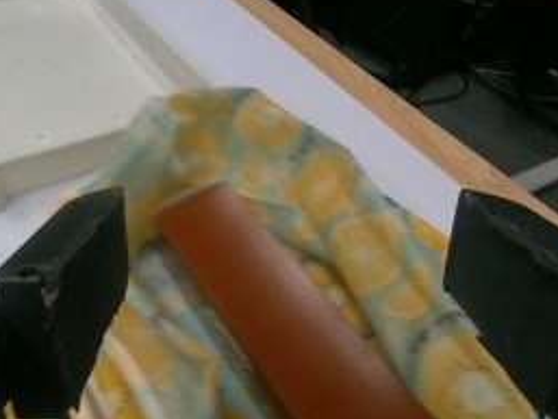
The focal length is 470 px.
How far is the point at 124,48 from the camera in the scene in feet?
1.516

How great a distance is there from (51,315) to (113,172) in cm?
18.2

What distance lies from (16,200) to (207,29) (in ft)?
1.018

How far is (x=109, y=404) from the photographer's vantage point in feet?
0.713

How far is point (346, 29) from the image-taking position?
174.5 cm

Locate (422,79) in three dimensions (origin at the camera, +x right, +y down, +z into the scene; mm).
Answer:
(541, -497, 1830)

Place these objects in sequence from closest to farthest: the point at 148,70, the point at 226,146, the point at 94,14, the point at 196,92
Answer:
the point at 196,92 → the point at 226,146 → the point at 148,70 → the point at 94,14

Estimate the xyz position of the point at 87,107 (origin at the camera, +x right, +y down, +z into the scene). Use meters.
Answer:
(-0.164, -0.088, 0.391)

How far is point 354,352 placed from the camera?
8.61 inches

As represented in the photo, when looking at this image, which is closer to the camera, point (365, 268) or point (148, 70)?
point (365, 268)

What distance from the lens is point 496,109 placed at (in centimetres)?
181.5

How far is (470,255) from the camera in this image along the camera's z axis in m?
0.095

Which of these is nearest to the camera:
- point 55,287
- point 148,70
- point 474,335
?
point 55,287

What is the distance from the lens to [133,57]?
454mm

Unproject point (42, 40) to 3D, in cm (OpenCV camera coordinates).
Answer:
(-23.8, -17.0, 45.0)

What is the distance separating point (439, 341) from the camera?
0.723 ft

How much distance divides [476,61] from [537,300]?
2195 mm

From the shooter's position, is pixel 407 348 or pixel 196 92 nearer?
pixel 407 348

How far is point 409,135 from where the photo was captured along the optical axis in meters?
0.485

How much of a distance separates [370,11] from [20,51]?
1453mm

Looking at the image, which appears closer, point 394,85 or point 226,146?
point 226,146

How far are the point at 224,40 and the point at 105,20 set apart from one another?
132 mm

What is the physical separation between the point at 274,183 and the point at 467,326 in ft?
0.505
